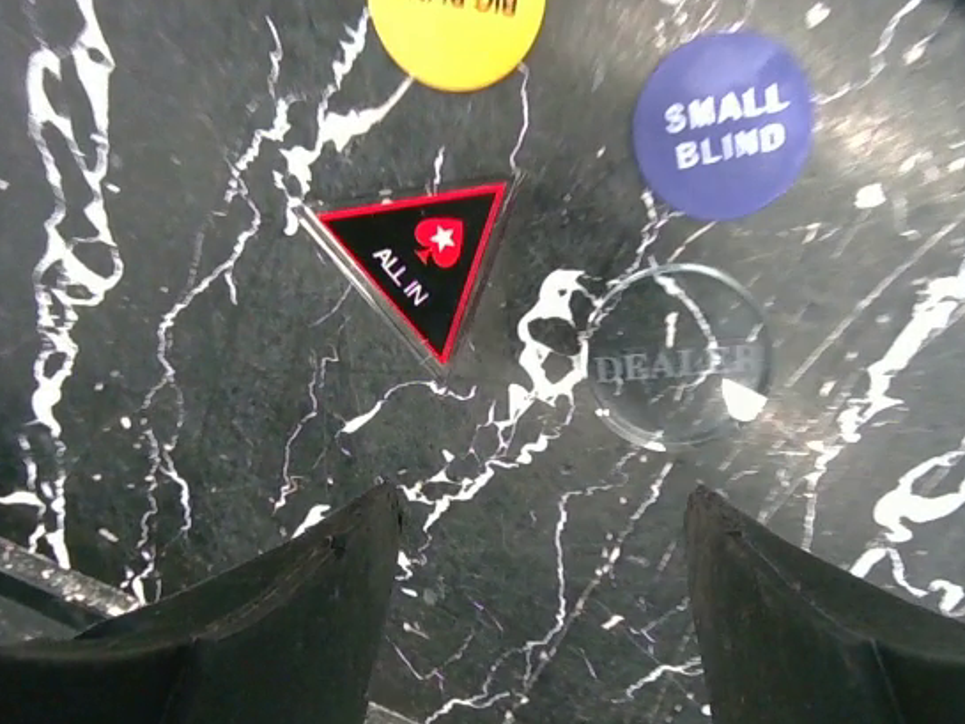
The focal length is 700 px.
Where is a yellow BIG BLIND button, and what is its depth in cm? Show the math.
Location: (457, 25)
Edges: (379, 37), (535, 37)
Size in the image = 535 − 379 = 156 px
True size ≈ 4.3 cm
Depth = focal length × true size ÷ size in the image = 700 × 4.3 ÷ 156 = 19.3 cm
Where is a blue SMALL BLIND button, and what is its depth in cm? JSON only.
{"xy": [723, 123], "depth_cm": 18.5}
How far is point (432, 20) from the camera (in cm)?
18.5
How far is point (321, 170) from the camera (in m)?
0.207
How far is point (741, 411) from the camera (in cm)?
21.9
